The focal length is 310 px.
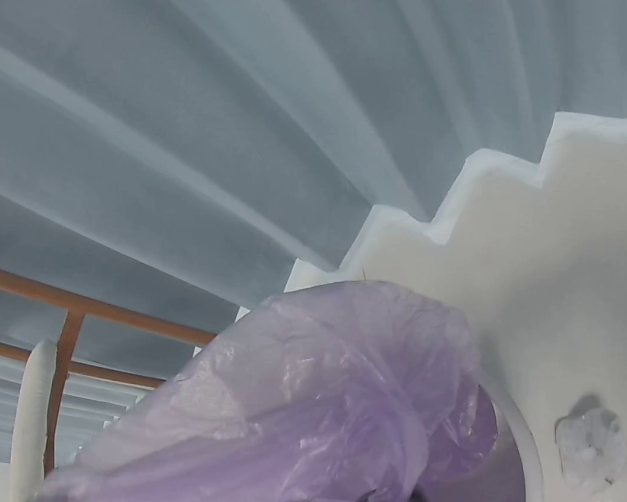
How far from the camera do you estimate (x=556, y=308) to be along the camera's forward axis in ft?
1.07

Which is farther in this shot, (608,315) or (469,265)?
(469,265)

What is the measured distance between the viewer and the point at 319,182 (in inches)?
20.10

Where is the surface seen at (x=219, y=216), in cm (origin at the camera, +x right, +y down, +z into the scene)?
(-16.1, -6.2, 54.7)

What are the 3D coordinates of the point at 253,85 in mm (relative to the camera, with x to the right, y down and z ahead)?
(-86, -221, 413)

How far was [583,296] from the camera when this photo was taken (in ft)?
1.01

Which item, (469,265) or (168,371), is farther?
(168,371)

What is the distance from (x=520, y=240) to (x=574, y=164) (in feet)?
0.58

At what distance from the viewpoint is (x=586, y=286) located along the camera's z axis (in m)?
0.31

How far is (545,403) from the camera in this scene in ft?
0.91

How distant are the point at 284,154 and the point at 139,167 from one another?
0.21m

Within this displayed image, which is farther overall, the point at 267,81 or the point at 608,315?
the point at 267,81

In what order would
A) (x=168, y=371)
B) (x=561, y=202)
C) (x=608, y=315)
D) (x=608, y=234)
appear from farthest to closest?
(x=168, y=371), (x=561, y=202), (x=608, y=234), (x=608, y=315)

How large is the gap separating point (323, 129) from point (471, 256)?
0.961 ft

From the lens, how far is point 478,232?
0.46 m

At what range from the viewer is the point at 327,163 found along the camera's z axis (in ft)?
1.67

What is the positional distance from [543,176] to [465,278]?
22.8cm

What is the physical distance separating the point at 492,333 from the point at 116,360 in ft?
2.81

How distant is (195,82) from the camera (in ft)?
1.22

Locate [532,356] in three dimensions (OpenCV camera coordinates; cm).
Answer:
(28.5, 12.7, 31.8)

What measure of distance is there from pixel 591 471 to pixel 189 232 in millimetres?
650

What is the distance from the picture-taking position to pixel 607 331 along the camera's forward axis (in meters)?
0.27

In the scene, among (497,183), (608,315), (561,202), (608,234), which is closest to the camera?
(608,315)
